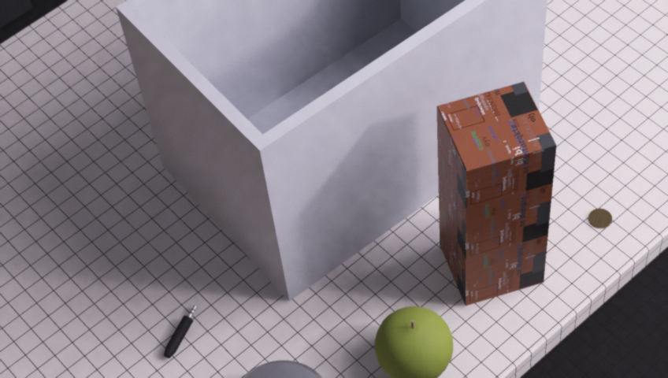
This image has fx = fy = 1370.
> What is the distance between the camera and the plug at (179, 334)? No need to be exact.
118 cm
> What is the distance between the camera and the box at (495, 191)? No need to be exact.
106 cm
> What is the distance between the camera and the coin at (600, 218)? No need to be exact.
123 cm
> What is the distance between the camera and the surface at (277, 202)? No need to be exact.
109 cm
> What is the distance between the camera and the surface at (401, 276)? No need to be exact.
121 cm
> What is the distance between the camera and the surface at (287, 300)? No need to be exact.
121 cm
> Give the depth of the surface at (532, 238) relative to the camera. No need to be exact.
113 cm
